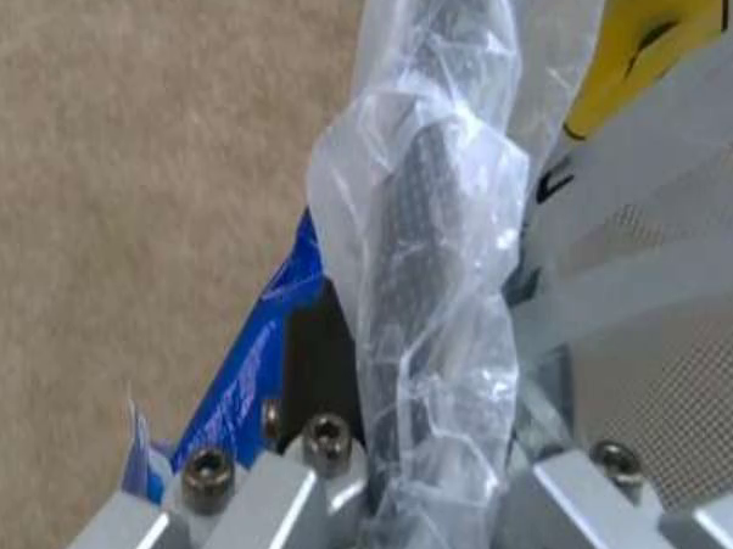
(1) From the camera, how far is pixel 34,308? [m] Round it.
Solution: 0.38 m
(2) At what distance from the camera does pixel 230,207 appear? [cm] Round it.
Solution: 44 cm
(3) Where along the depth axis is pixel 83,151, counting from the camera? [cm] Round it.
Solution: 42 cm
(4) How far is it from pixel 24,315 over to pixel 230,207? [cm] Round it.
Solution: 15 cm
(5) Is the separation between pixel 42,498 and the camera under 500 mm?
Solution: Yes
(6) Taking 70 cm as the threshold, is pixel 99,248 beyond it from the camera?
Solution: No
